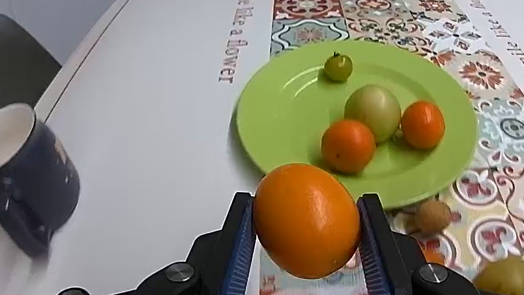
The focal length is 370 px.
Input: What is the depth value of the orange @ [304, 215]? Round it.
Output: roughly 4 in
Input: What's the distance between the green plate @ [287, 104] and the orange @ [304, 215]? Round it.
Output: roughly 10 in
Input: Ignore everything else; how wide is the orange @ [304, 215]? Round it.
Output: roughly 1 in
